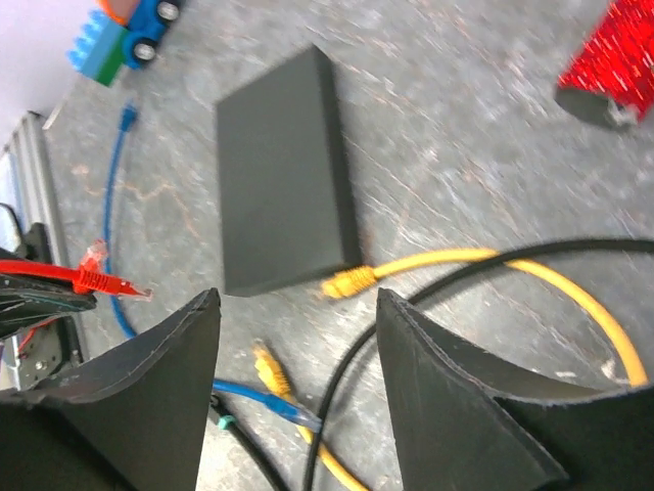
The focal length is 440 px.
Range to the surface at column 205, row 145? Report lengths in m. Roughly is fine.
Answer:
0.39 m
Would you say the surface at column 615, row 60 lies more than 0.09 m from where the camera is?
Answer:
yes
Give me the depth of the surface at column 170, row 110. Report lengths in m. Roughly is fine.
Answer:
0.43 m
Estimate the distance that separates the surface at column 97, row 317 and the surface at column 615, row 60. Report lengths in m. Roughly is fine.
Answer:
0.46 m
